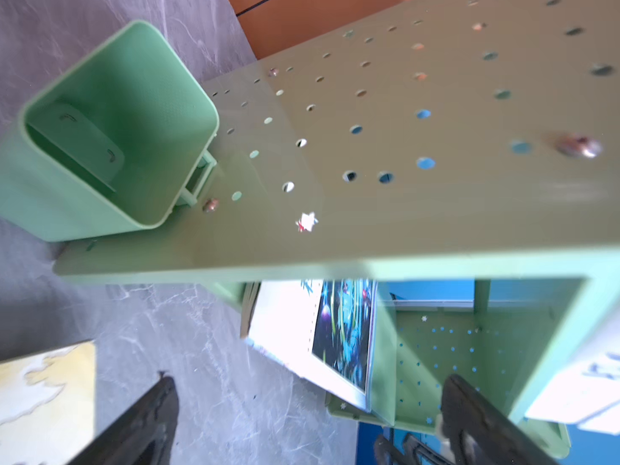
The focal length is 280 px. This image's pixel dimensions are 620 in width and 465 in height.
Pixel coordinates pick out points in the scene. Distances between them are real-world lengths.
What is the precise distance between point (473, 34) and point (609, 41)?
5.3cm

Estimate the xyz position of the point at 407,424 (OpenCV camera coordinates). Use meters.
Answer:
(0.164, 0.301, 0.478)

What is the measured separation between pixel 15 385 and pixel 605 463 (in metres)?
0.897

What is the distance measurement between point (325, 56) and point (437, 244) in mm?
162

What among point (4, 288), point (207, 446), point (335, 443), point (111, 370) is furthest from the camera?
point (335, 443)

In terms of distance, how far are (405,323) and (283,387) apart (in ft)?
0.938

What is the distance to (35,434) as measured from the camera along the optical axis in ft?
0.485

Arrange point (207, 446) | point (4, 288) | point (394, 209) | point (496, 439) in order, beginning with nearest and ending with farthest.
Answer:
point (496, 439), point (394, 209), point (4, 288), point (207, 446)

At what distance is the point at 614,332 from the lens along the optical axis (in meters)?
0.106

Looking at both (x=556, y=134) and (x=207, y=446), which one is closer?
(x=556, y=134)

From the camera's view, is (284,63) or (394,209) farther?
(284,63)

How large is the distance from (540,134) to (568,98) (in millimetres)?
18

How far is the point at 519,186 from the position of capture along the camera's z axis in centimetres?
8.6

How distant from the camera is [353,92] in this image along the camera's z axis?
153 mm

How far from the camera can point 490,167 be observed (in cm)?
9.4

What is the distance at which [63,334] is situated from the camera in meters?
0.188

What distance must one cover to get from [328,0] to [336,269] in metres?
0.403

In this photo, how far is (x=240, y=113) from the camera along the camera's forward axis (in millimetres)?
196

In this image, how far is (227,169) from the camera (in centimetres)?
16.2

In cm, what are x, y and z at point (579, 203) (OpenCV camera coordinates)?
(7.3, -0.7, 7.7)

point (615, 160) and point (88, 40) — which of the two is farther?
point (88, 40)

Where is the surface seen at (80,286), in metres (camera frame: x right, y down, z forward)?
(-0.158, 0.035, 0.199)

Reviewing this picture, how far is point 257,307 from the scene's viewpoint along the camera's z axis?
151mm
